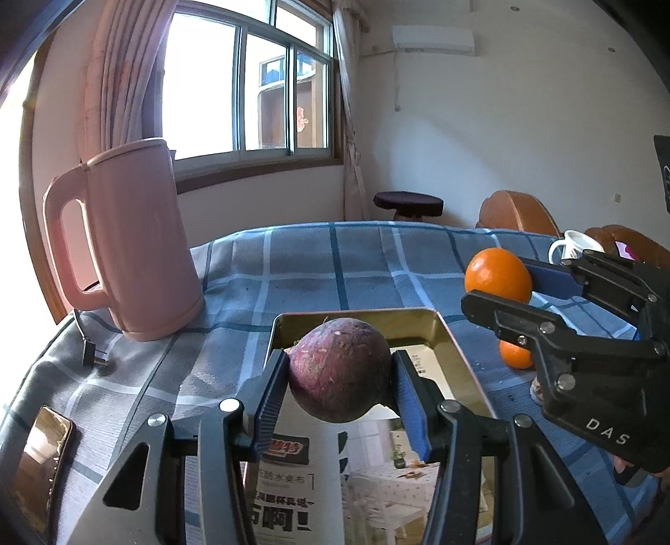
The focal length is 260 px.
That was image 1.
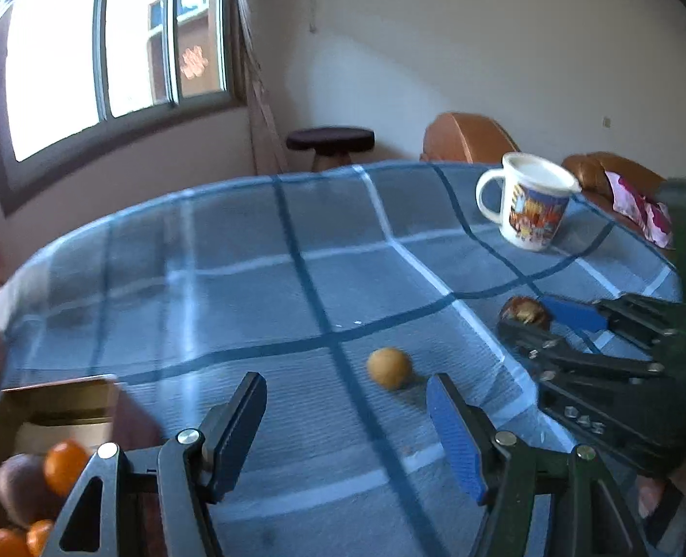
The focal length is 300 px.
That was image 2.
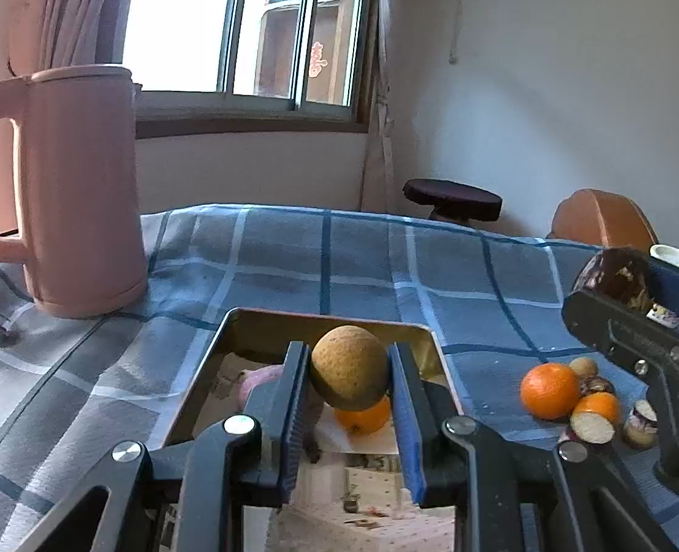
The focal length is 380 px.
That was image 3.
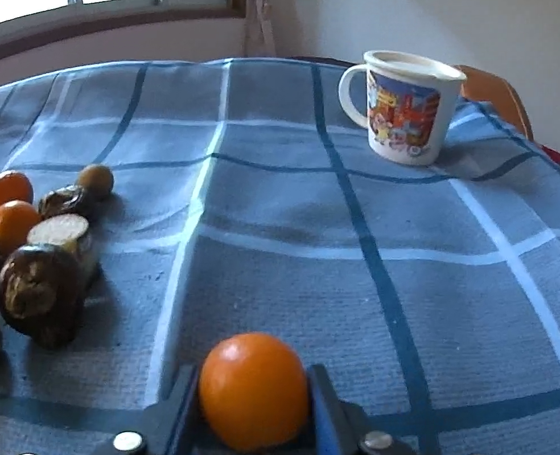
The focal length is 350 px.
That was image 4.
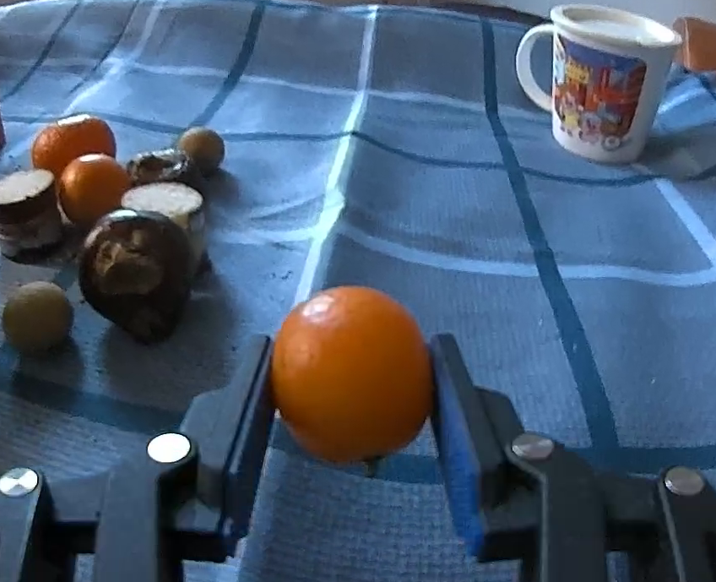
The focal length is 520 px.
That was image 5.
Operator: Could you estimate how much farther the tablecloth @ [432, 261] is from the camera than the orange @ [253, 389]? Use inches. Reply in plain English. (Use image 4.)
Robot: The depth gap between the orange @ [253, 389] and the farther tablecloth @ [432, 261] is 4 in.
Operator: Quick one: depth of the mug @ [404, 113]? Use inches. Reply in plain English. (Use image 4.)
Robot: The camera sees the mug @ [404, 113] at a depth of 11 in.
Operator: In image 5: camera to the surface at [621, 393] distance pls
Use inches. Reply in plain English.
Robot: The surface at [621, 393] has a depth from the camera of 6 in.
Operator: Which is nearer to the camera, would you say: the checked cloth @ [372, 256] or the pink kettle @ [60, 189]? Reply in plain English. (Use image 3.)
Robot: Between the checked cloth @ [372, 256] and the pink kettle @ [60, 189], the one closer to the camera is the pink kettle.
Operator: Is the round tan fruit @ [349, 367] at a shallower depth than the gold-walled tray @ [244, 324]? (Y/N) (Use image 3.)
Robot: Y
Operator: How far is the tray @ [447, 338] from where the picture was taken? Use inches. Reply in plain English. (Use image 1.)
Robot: The distance from the camera to the tray @ [447, 338] comes out to 8 in.
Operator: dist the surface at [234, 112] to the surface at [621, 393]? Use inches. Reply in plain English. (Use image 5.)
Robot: Taking depth into account, the surface at [234, 112] and the surface at [621, 393] are 11 in apart.
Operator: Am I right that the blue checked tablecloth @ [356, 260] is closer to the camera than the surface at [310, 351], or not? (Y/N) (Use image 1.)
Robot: N
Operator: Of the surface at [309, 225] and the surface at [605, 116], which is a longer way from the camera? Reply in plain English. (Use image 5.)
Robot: Depth comparison of the surface at [309, 225] and the surface at [605, 116]: the farther is the surface at [605, 116].
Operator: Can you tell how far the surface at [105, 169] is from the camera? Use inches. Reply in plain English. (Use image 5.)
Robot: The scene depth at the surface at [105, 169] is 8 in.
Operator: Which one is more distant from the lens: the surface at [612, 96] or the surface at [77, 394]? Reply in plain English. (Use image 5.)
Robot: Of the surface at [612, 96] and the surface at [77, 394], the more distant from the viewpoint is the surface at [612, 96].
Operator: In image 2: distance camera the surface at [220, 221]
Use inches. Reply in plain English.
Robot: Along the camera's viewing axis, the surface at [220, 221] is 11 in out.
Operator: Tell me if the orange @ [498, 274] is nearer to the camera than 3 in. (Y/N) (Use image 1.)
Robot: N
